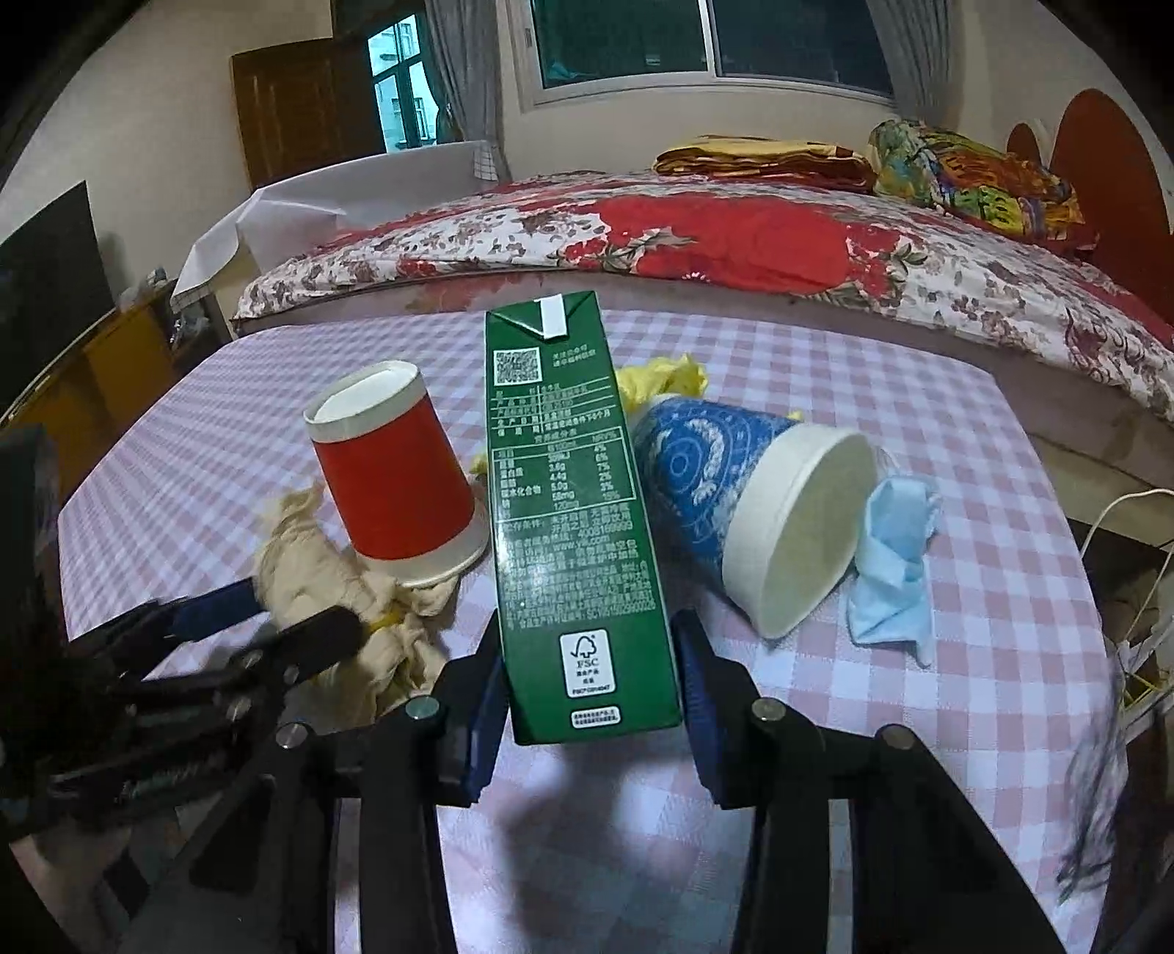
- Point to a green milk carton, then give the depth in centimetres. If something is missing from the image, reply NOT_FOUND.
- 573,514, 10.8cm
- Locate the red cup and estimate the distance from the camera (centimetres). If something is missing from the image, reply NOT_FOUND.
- 396,478, 16.0cm
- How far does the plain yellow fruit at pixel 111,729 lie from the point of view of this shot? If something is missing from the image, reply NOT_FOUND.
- NOT_FOUND
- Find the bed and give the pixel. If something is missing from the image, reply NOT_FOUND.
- 734,243
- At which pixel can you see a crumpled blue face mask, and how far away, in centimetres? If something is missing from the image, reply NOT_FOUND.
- 891,557, 12.4cm
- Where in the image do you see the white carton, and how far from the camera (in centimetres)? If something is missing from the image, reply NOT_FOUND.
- NOT_FOUND
